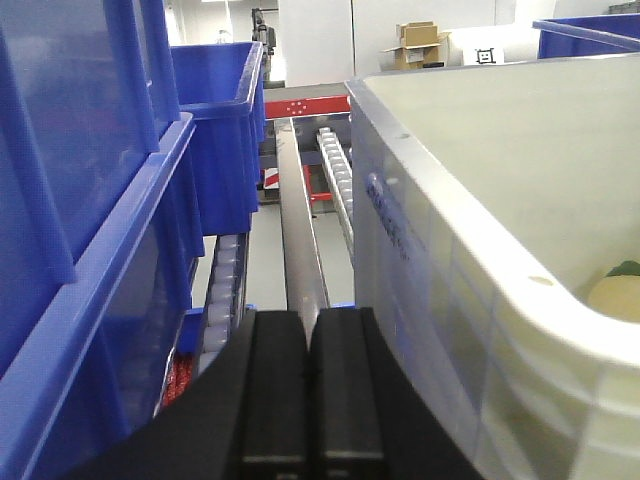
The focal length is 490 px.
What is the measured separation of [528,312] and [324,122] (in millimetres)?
847

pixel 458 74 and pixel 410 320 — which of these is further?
pixel 458 74

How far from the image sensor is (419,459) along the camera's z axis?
2.67 inches

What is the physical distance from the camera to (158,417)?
7.5 cm

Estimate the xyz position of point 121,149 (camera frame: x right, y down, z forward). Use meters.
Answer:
(-0.125, -0.045, 0.330)

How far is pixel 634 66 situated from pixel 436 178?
268 mm

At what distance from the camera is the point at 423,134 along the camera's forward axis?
1.157 feet

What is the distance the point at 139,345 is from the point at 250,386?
0.919 feet

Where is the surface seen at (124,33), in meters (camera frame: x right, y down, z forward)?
(-0.128, -0.128, 0.345)

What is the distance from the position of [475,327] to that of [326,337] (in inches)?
2.42

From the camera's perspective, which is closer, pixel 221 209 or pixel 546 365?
pixel 546 365

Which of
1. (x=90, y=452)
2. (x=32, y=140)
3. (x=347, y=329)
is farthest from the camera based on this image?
(x=90, y=452)

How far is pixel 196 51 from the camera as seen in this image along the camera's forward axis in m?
0.903

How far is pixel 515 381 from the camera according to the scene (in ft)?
0.412

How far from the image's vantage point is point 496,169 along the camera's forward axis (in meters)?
0.366

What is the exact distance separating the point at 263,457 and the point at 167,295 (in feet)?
1.238

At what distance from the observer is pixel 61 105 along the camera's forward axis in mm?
246

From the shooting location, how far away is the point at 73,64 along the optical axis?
0.267 meters

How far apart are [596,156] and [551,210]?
0.052m

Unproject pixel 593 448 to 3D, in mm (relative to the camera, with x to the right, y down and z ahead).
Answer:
(62, 51, 108)

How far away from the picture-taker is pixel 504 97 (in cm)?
35.1

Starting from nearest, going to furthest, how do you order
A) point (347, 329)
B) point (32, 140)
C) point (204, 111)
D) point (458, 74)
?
point (347, 329)
point (32, 140)
point (458, 74)
point (204, 111)

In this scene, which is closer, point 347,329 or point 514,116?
point 347,329
